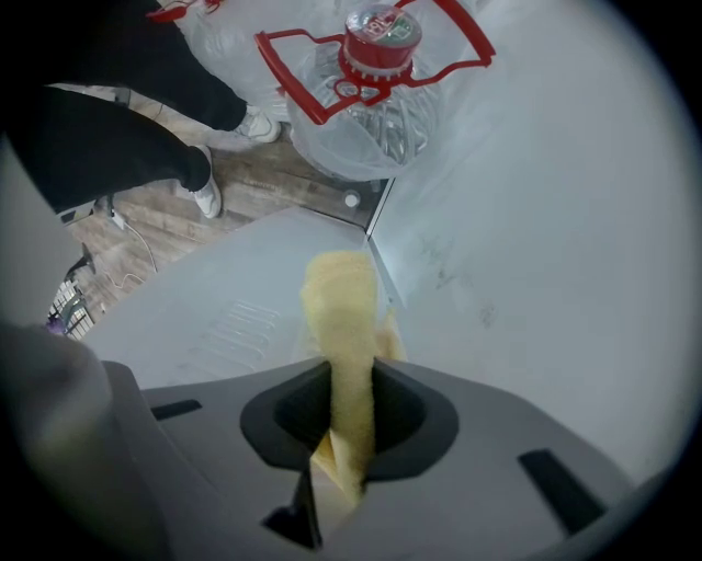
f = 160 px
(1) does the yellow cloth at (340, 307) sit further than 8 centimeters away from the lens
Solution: Yes
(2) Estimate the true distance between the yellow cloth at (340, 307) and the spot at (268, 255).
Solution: ~16.1 centimeters
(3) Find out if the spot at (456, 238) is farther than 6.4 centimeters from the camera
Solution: Yes
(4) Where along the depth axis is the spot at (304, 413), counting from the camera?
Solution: ~6.8 centimeters
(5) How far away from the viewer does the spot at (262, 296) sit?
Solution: ~14.9 centimeters
